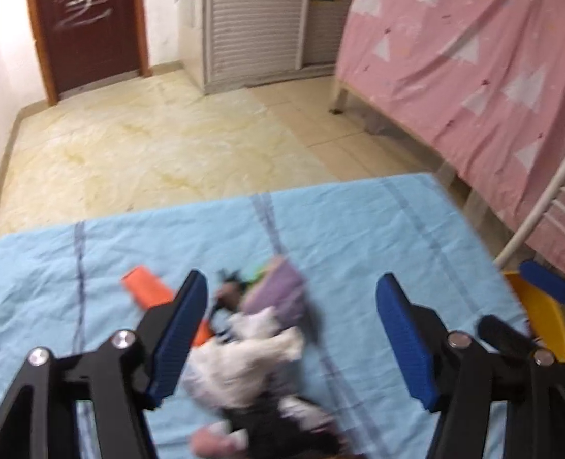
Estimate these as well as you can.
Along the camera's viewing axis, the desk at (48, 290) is 23.9cm out.
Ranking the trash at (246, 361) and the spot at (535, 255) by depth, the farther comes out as the spot at (535, 255).
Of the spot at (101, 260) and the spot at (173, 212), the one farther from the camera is the spot at (173, 212).
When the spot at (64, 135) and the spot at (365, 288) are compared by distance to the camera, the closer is the spot at (365, 288).
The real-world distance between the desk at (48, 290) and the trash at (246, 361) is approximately 21.4cm.
